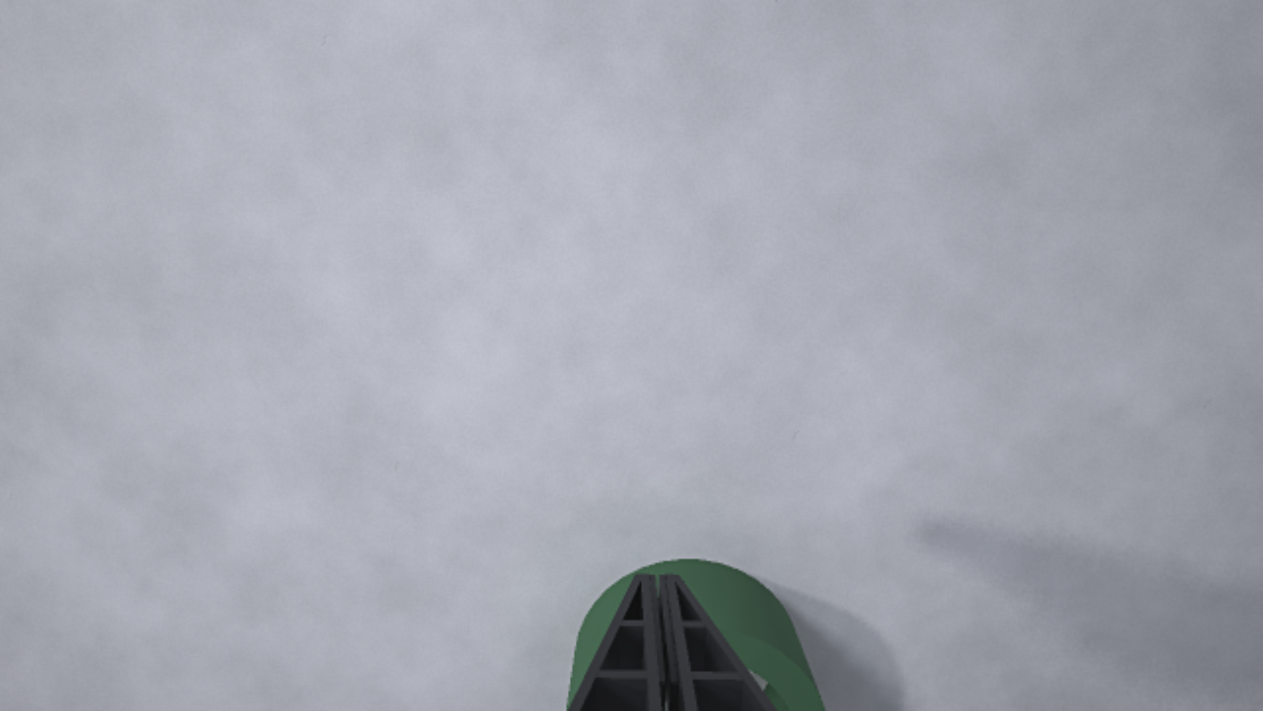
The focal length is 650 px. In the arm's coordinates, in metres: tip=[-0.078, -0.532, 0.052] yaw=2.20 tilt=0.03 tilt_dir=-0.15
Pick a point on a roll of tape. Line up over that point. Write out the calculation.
Roll of tape: pixel (737, 617)
Going straight down, the gripper lands at: (648, 431)
Gap right in the image ≈ 0.034 m
Gap up in the image ≈ -0.059 m
Image right, in the arm's axes = (cos(yaw), sin(yaw)) = (cos(2.20), sin(2.20)) = (-0.589, 0.808)
Image up, in the arm's axes = (-sin(yaw), cos(yaw)) = (-0.808, -0.589)
Move = gap right × image right + gap up × image up = 0.034 × (-0.589, 0.808) + (-0.059) × (-0.808, -0.589) = (0.028, 0.062) m
New position = tip + move = (-0.078, -0.532) + (0.028, 0.062) = (-0.050, -0.470) m
Distance to move = √(0.028² + 0.062²) = 0.068 m
Lined up before moving (within 0.02 m)? 0.068 ≥ 0.02, so no
